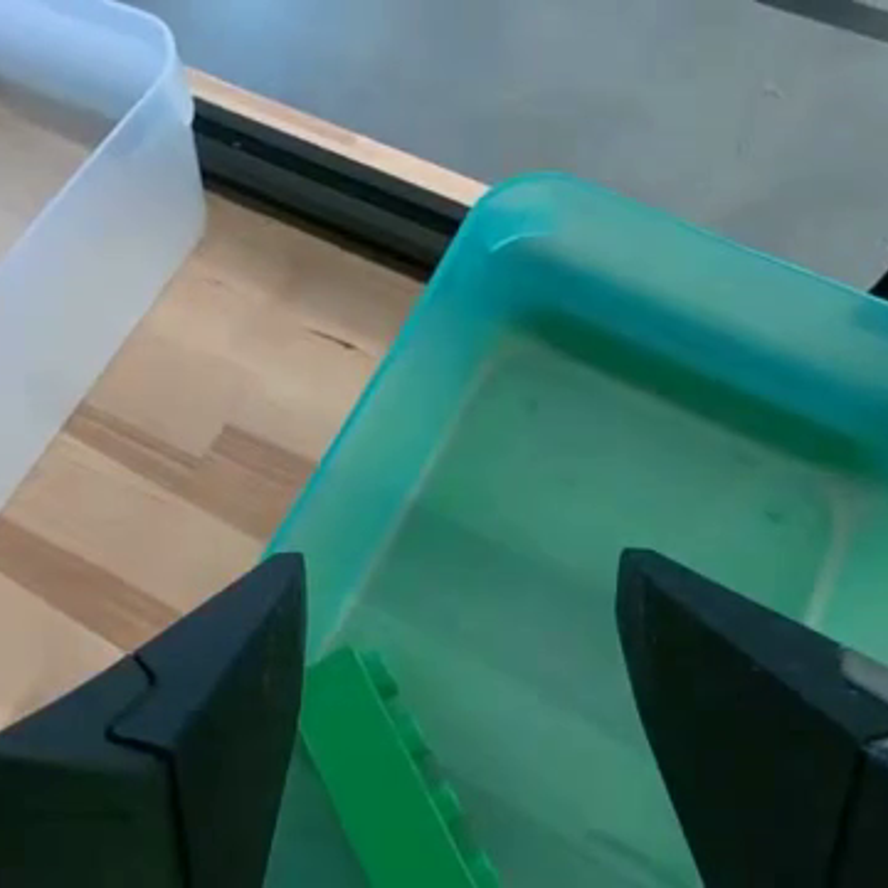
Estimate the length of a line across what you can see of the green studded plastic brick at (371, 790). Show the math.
Actual span ≈ 2.2 cm
Edges: (337, 808), (427, 762)
Apparent span = sqrt((427 - 337)^2 + (808 - 762)^2) = 101 px
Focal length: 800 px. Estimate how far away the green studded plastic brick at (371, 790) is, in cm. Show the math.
Distance = focal length * actual span / apparent span = 800 * 2.2 / 101 = 17.4 cm
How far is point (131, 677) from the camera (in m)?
0.07
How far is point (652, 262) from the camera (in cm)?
19.6
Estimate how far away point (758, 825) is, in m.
0.07
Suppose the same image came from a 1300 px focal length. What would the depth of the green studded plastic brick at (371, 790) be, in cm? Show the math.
Distance = focal length * actual span / apparent span = 1300 * 2.2 / 101 = 28.3 cm
